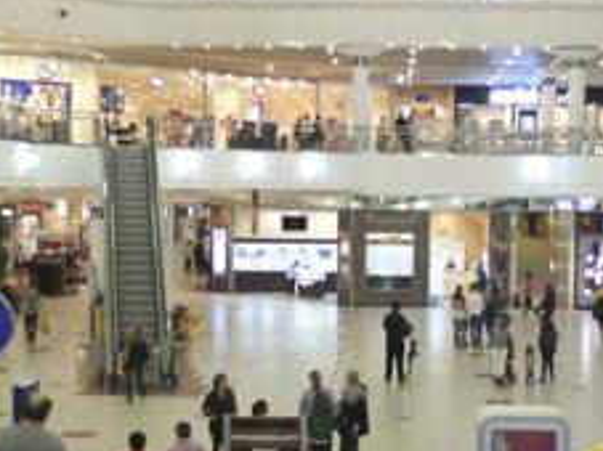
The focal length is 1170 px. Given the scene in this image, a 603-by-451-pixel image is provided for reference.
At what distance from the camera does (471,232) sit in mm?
38923

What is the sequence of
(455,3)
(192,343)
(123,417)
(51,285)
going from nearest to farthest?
(123,417), (192,343), (455,3), (51,285)

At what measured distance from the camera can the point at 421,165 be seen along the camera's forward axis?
29.4 meters

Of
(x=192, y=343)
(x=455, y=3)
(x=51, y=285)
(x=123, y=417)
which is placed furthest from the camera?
(x=51, y=285)

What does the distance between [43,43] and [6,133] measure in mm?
10562

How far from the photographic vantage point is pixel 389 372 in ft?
68.0

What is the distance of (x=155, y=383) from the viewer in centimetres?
2102

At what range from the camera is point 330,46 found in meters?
32.8

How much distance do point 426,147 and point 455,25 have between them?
14.1ft

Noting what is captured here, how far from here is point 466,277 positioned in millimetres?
37573

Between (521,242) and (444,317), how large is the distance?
15.1 feet

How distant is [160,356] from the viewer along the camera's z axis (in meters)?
21.3

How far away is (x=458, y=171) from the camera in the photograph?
2930cm

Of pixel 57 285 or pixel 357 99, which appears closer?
pixel 357 99

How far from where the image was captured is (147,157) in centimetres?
2718

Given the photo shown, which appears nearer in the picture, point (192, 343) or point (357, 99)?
point (192, 343)

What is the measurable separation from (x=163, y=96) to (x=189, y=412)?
28.3m

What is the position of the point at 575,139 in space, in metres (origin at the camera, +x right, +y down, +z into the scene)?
(6.90, -2.17, 29.07)

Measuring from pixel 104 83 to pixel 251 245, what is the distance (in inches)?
318

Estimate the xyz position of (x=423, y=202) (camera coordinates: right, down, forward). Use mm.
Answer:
(3159, -577, 29903)

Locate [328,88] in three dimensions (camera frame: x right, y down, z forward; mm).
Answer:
(1102, -5480, 46993)

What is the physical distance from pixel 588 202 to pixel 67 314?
14.5 m

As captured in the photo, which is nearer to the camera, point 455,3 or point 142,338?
point 142,338
